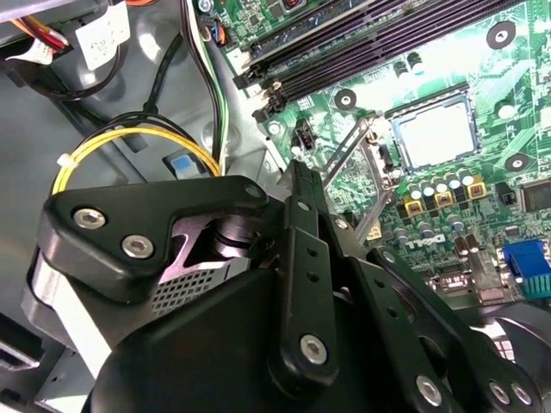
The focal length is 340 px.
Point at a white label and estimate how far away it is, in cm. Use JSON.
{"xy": [100, 38], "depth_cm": 10.5}
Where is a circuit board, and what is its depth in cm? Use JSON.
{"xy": [491, 133], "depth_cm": 18.5}
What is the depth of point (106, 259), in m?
0.069
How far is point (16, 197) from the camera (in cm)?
17.0
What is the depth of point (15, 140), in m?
0.177
